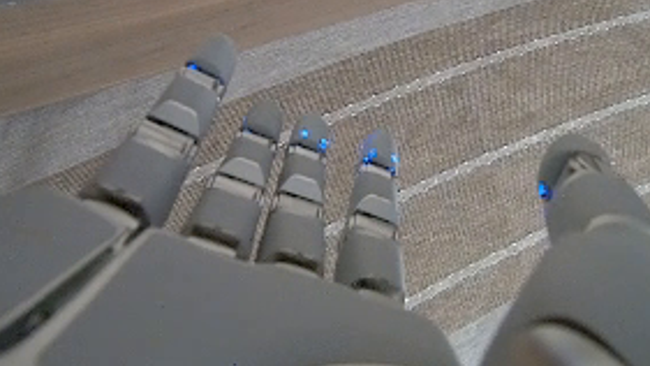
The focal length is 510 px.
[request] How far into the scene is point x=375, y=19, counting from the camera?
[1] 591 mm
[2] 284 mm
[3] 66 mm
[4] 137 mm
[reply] [1] 591 mm
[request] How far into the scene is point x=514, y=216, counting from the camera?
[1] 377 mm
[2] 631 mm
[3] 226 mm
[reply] [2] 631 mm
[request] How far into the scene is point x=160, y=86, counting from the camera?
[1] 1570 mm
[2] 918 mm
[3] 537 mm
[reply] [3] 537 mm
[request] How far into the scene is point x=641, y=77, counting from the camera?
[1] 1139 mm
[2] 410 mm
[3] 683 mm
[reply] [3] 683 mm
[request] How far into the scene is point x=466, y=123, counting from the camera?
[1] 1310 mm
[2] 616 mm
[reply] [2] 616 mm
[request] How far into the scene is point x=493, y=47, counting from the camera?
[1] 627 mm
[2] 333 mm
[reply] [1] 627 mm
